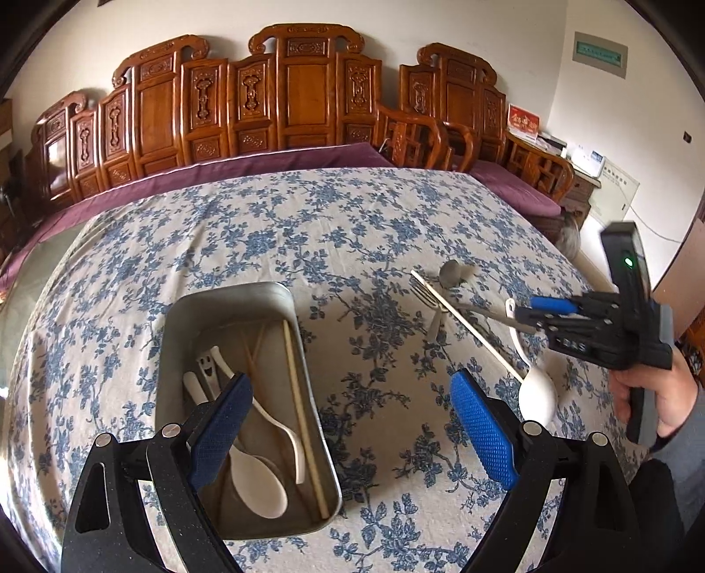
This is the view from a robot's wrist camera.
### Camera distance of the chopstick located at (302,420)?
around 21.0 centimetres

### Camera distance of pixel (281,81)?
around 86.8 centimetres

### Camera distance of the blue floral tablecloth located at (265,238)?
around 38.0 centimetres

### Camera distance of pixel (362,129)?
around 108.9 centimetres

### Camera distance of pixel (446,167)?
around 87.1 centimetres

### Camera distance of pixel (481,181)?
around 89.1 centimetres

